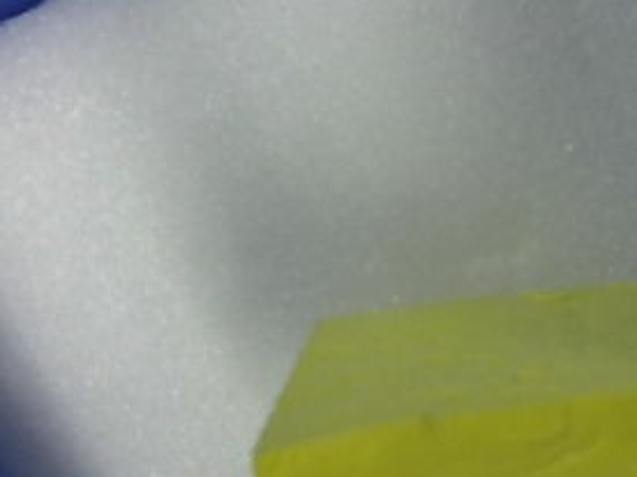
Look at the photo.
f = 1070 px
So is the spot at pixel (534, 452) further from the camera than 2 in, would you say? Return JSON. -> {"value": true}
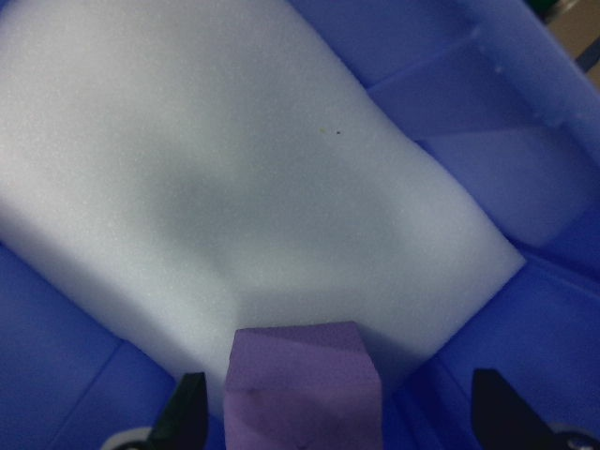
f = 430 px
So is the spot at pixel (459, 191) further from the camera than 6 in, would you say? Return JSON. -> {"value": true}
